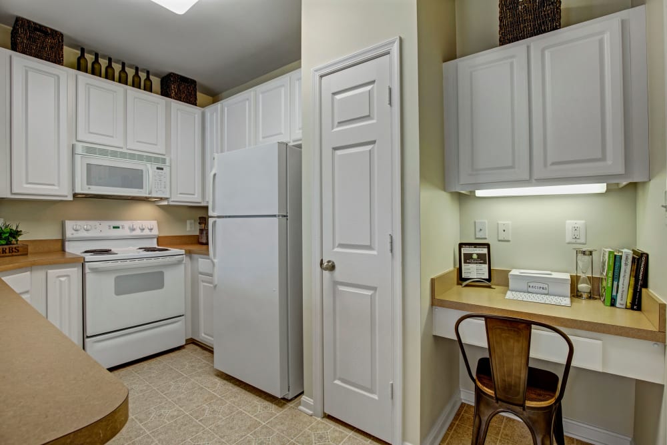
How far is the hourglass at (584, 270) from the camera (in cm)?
175.7
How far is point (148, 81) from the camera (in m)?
3.293
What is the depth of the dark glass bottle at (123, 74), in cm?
309.4
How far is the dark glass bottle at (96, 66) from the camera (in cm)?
294.5
